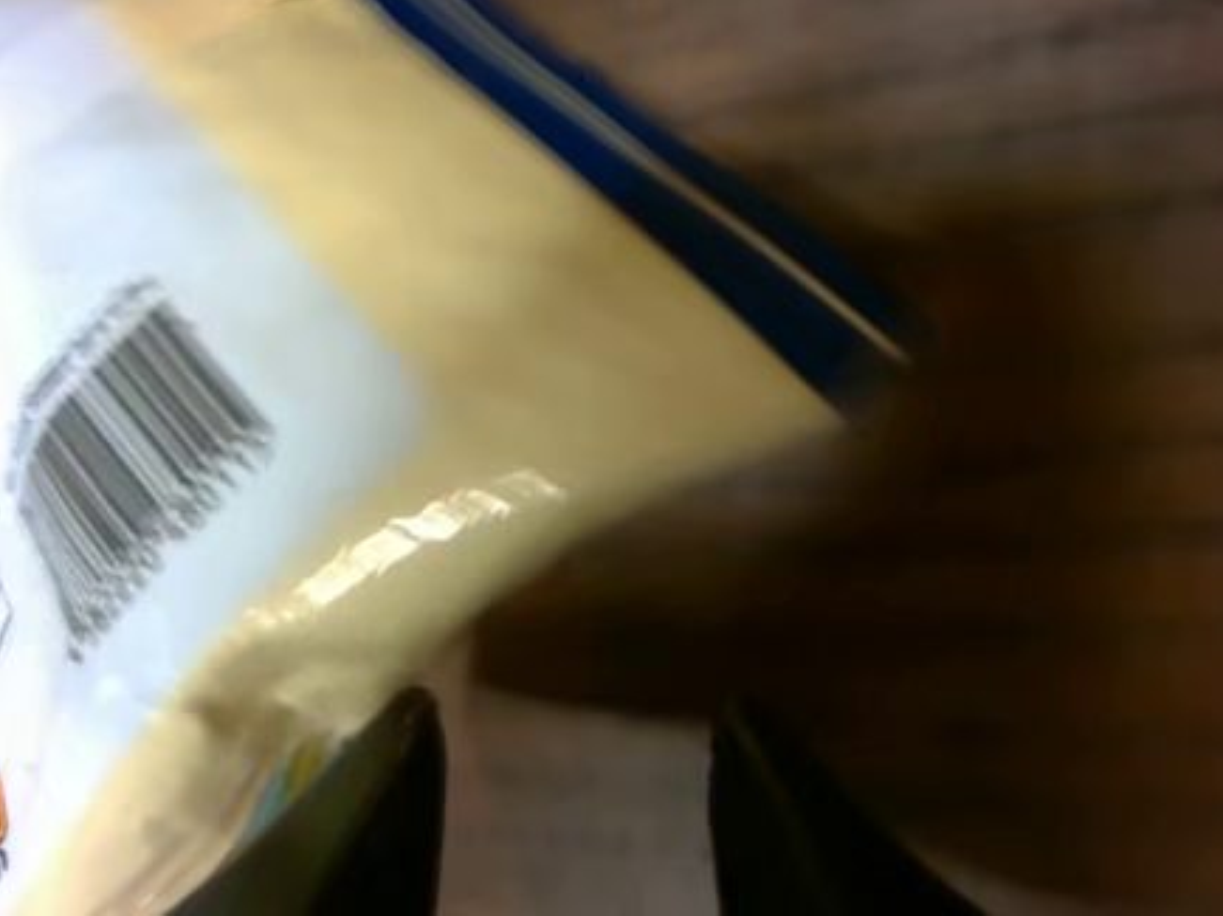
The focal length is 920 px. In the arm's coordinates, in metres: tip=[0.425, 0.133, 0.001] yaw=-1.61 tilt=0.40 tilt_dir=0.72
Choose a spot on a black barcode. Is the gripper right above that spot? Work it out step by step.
Black barcode: at (131, 452)
Going straight down, the gripper lands at: (601, 689)
Gap right in the picture: about -0.052 m
Gap up in the picture: about 0.027 m
Picture right, in the arm's axes = (cos(yaw), sin(yaw)) = (cos(-1.61), sin(-1.61)) = (-0.039, -0.999)
Picture up, in the arm's axes = (-sin(yaw), cos(yaw)) = (0.999, -0.039)
Move = gap right * picture right + gap up * picture up = -0.052 * (-0.039, -0.999) + 0.027 * (0.999, -0.039) = (0.029, 0.051) m
Target = tip + move = (0.425, 0.133) + (0.029, 0.051) = (0.454, 0.184) m
Length of the move = sqrt(0.029^2 + 0.051^2) = 0.059 m
Lined up (within 0.02 m)? 0.059 >= 0.02, so no
